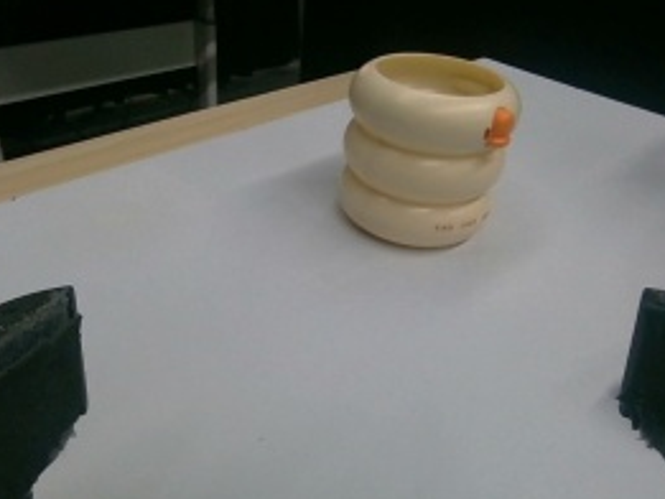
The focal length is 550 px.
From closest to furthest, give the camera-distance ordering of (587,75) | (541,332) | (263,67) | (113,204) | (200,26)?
(541,332) → (113,204) → (587,75) → (200,26) → (263,67)

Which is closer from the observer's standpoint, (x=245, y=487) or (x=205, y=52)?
(x=245, y=487)

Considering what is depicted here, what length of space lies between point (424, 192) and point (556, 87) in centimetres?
42.8

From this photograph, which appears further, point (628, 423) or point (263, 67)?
point (263, 67)

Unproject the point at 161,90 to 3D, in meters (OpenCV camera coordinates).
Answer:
(-0.654, -0.609, 2.093)

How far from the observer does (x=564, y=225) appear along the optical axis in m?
0.408

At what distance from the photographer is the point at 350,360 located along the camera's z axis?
27.3cm

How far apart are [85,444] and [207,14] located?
5.984 feet

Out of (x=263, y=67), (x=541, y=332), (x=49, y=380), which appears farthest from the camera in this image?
(x=263, y=67)

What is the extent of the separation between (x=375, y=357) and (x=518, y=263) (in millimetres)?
136

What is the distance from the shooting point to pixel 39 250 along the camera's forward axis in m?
0.314

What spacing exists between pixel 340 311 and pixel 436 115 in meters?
0.118

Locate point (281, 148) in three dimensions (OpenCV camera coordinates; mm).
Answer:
(-43, -83, 459)

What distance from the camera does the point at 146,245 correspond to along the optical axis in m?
0.330

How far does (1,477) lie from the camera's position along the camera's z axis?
0.062 meters

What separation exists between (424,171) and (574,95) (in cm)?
41.6

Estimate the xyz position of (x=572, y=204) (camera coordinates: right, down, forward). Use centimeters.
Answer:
(18.3, -3.4, 43.4)

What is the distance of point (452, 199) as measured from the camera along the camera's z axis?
0.334 meters

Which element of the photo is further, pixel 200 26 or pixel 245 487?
pixel 200 26

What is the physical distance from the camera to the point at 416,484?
0.221 metres

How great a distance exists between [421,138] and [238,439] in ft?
0.611

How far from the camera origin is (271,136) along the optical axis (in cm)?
47.6

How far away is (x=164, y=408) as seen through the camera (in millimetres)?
235
